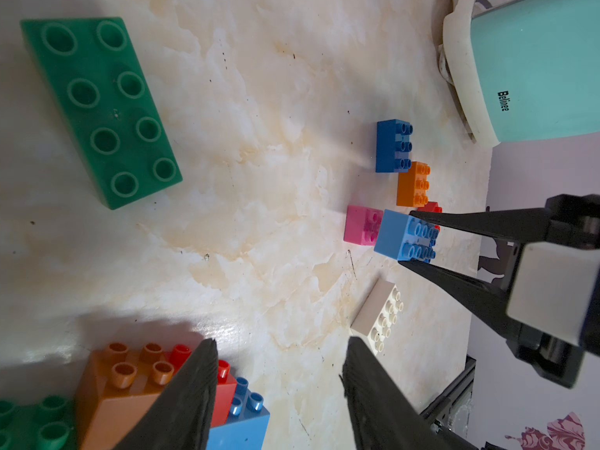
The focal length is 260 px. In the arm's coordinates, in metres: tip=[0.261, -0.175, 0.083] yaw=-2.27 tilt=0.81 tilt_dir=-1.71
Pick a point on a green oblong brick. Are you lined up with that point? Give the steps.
Green oblong brick: pixel (99, 112)
Where the gripper would land if lowered straight down: (195, 296)
Gap right in the image: about -0.044 m
Gap up in the image: about 0.083 m
Image right, in the arm's axes = (cos(yaw), sin(yaw)) = (cos(-2.27), sin(-2.27)) = (-0.644, -0.765)
Image up, in the arm's axes = (-sin(yaw), cos(yaw)) = (0.765, -0.644)
Move = gap right * image right + gap up * image up = -0.044 * (-0.644, -0.765) + 0.083 * (0.765, -0.644) = (0.092, -0.020) m
Target = tip + move = (0.261, -0.175) + (0.092, -0.020) = (0.353, -0.195) m
Distance to move = sqrt(0.092^2 + (-0.020)^2) = 0.094 m
Lined up (within 0.02 m)? 0.094 >= 0.02, so no
